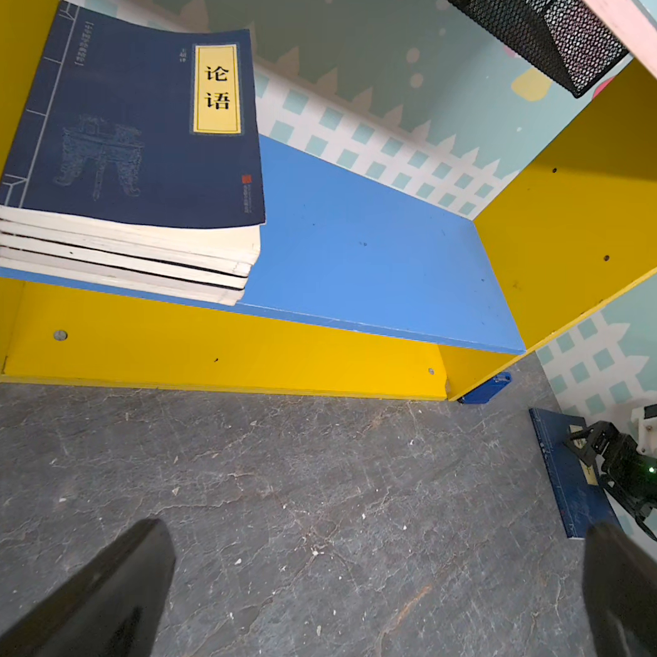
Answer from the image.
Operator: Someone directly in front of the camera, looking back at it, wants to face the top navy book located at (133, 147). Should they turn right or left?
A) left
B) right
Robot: B
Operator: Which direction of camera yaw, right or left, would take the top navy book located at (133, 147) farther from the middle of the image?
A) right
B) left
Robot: A
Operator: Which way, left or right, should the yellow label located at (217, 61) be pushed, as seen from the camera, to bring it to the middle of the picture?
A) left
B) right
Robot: B
